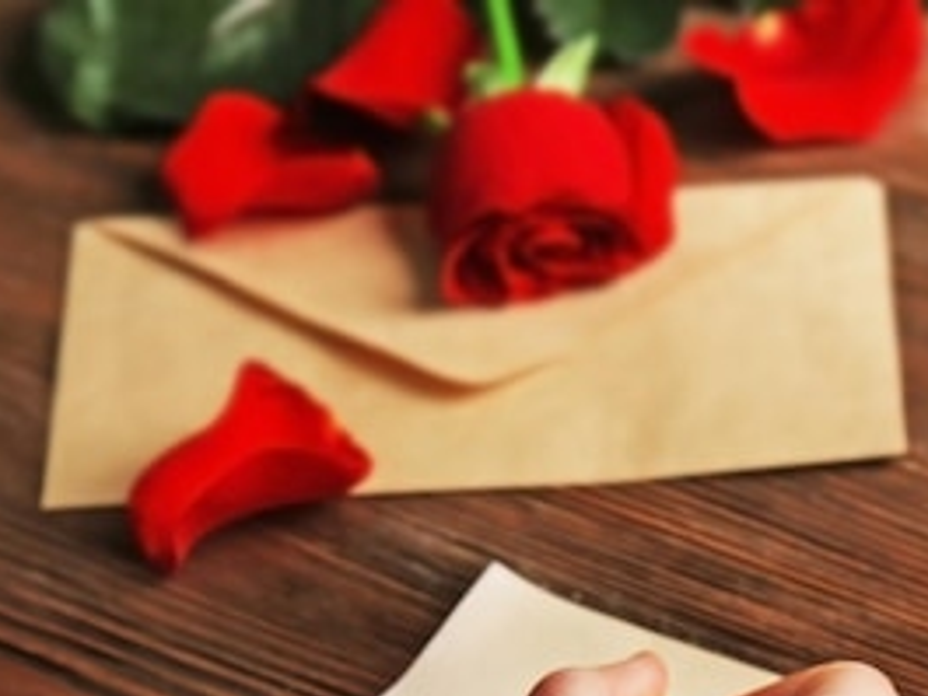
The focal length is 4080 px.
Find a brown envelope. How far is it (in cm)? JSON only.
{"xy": [492, 375], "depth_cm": 103.0}
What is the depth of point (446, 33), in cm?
110.6
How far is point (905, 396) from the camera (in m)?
1.016
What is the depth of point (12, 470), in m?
1.023
